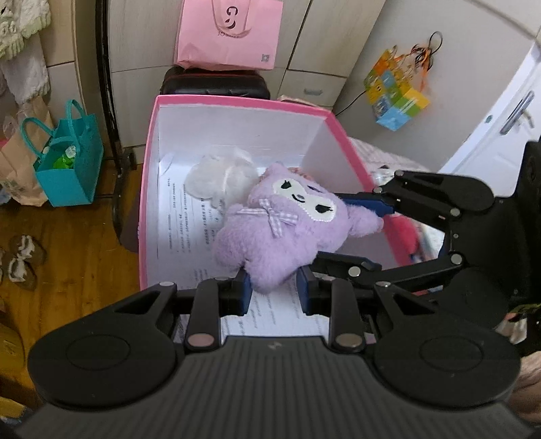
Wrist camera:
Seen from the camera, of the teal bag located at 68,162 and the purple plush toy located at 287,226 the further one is the teal bag.
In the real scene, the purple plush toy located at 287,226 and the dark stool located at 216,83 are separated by 71 cm, point to point.
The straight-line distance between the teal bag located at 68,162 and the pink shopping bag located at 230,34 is 67 cm.
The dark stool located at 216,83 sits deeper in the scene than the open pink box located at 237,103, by 45 cm.
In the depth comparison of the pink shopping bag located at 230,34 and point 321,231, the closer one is point 321,231.
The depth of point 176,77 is 67 cm.
